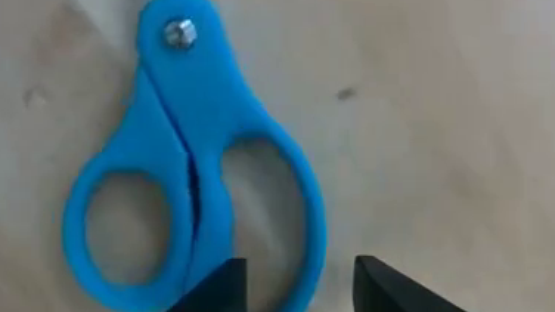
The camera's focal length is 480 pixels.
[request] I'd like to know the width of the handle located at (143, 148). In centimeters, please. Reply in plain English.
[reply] Something like 3 cm.
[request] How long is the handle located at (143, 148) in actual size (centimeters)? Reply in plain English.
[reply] Roughly 5 cm.
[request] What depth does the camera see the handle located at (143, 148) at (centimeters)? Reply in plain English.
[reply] Roughly 10 cm from the viewpoint.
